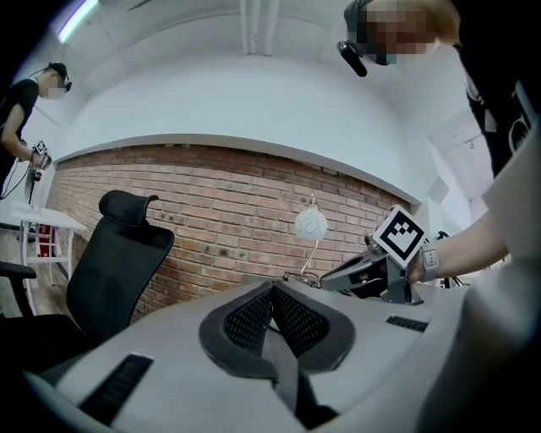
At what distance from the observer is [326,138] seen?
65.5cm

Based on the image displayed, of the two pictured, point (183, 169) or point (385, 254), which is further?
point (183, 169)

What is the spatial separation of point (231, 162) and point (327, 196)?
0.627 metres

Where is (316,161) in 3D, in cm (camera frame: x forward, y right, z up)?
(69.2, 26.7, 32.5)

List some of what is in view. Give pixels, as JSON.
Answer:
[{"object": "glasses", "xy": [300, 275]}]

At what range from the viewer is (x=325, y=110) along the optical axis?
2.282ft

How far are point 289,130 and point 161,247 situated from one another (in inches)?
33.20

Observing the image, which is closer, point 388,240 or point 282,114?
point 388,240

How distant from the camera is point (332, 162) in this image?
0.667 meters

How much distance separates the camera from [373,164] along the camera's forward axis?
680mm

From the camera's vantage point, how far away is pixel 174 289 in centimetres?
56.2

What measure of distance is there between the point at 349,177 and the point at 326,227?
1.866 ft

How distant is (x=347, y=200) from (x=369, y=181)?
0.219m

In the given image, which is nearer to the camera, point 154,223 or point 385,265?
point 385,265

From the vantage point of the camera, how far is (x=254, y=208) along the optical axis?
68.9 cm

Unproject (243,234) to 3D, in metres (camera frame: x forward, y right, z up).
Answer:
(0.661, -0.144, -0.093)

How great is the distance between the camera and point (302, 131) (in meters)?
0.641

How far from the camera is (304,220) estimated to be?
1.565 feet
